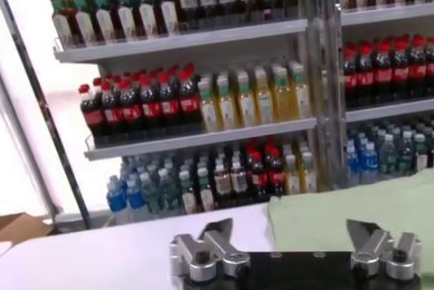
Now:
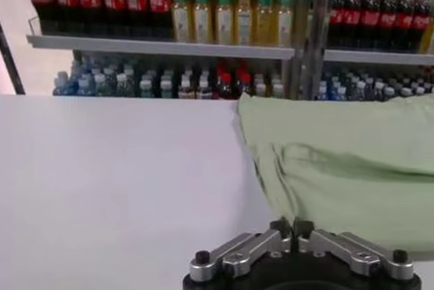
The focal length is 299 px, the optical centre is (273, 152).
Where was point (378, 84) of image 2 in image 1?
[406, 134]
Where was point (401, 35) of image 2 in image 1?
[419, 84]
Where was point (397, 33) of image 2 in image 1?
[414, 83]
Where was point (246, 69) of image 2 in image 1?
[274, 142]
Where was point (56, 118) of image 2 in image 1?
[111, 254]
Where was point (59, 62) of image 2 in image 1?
[109, 162]
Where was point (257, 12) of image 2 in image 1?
[275, 92]
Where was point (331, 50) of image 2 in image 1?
[351, 111]
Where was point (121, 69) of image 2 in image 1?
[162, 164]
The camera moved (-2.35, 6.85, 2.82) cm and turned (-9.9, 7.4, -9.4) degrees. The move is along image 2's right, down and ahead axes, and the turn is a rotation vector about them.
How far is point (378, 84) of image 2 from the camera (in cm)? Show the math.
Match in image 1: (406, 134)
Lens distortion: small
Corrected for the turn = (406, 134) rotated by (9.9, -7.4, 9.4) degrees = (369, 102)
Shift in y = 102 - 84 = 18 px
Pixels from centre = 102 - 152 = -50 px
Depth = (focal length * move down - pixels from centre * move ahead) / shift = (299 * 6.85 - (-50) * 2.82) / 18 = (2048.15 - (-141)) / 18 = 2189.15 / 18 = 121.6 cm
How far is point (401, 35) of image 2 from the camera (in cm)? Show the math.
Match in image 1: (419, 84)
Lens distortion: small
Corrected for the turn = (419, 84) rotated by (9.9, -7.4, 9.4) degrees = (393, 55)
Shift in y = 55 - 35 = 20 px
Pixels from centre = 55 - 152 = -97 px
Depth = (focal length * move down - pixels from centre * move ahead) / shift = (299 * 6.85 - (-97) * 2.82) / 20 = (2048.15 - (-273.54)) / 20 = 2321.69 / 20 = 116.1 cm
